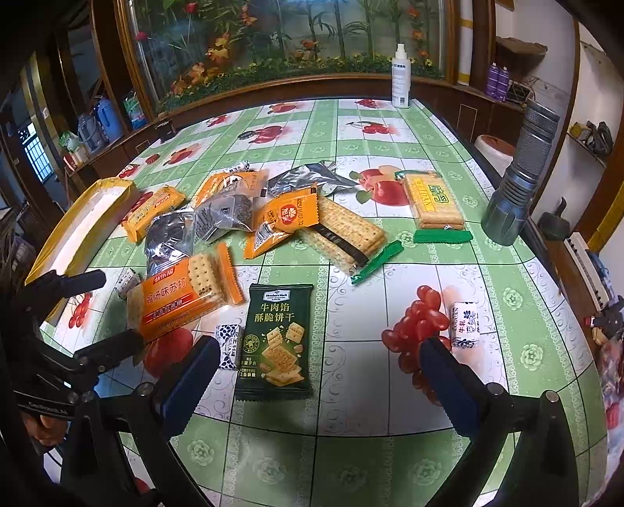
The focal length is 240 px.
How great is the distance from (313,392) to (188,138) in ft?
2.125

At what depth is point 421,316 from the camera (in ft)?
0.550

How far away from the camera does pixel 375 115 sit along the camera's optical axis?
43.2cm

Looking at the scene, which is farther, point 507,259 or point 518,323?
point 507,259

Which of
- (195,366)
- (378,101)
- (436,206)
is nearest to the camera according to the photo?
(195,366)

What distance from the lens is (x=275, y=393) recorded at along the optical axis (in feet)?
0.457

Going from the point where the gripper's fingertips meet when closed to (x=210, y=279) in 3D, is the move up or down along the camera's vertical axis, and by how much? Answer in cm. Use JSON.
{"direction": "up", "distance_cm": 2.8}

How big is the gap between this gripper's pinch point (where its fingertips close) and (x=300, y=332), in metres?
0.036

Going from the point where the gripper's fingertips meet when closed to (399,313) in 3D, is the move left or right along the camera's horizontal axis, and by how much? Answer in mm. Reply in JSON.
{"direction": "right", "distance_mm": 60}

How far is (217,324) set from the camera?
0.593 feet

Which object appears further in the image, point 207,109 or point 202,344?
point 207,109

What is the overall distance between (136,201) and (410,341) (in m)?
0.465

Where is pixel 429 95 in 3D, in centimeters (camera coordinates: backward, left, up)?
(-94.4, -60.2, 94.0)

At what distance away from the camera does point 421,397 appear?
0.133 metres

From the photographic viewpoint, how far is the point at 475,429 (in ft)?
0.170

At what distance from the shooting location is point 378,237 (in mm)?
194

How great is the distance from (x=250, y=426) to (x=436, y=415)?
0.124 metres

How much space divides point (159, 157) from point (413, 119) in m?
0.603

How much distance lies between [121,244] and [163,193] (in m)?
0.102

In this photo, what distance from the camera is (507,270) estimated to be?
0.180m

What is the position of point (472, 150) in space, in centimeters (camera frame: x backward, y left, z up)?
(-29.6, -24.9, 19.1)

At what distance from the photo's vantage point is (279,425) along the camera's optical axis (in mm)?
132

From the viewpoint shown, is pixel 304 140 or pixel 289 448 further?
pixel 304 140

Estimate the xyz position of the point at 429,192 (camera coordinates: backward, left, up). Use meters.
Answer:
(-0.224, -0.117, 0.081)

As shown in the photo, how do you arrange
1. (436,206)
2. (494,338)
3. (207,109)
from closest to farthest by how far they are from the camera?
(494,338) → (436,206) → (207,109)

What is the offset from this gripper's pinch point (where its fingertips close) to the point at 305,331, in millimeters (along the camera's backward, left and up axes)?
(-35, 10, -7)

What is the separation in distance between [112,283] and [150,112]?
4.903ft
